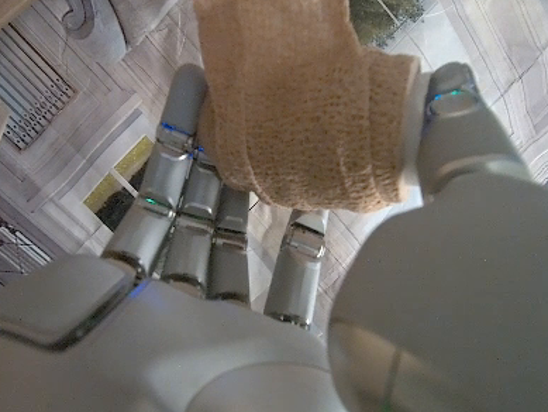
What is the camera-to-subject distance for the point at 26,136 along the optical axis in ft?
1.73

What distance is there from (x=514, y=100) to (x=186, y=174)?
2.573 ft

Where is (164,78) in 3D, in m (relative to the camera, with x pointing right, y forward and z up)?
(-0.204, 0.579, 0.214)

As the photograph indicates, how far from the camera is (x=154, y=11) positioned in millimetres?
561

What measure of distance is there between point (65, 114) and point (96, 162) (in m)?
0.09

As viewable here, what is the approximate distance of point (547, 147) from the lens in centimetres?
73.9

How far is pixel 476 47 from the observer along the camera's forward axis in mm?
637

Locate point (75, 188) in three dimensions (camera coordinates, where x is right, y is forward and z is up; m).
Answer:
(-0.363, 0.552, 0.029)

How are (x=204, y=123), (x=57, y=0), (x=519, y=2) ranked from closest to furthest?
(x=204, y=123) → (x=57, y=0) → (x=519, y=2)

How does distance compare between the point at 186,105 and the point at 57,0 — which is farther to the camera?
the point at 57,0

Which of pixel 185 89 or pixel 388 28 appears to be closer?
pixel 185 89

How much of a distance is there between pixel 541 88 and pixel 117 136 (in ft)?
2.79

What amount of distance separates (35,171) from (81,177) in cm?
7.2

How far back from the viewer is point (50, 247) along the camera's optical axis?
53.8 cm

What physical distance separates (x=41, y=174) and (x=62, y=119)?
9.7 centimetres

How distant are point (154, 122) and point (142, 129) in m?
0.02

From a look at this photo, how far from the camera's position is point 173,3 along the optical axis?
1.853ft

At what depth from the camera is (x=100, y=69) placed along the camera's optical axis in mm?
547

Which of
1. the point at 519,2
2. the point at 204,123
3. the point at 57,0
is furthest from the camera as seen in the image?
the point at 519,2

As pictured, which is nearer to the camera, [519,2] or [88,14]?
[88,14]

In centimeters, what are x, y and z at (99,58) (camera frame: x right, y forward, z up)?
(-30.6, 54.6, 23.6)

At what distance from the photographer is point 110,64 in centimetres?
55.1

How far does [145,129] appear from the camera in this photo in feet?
1.89
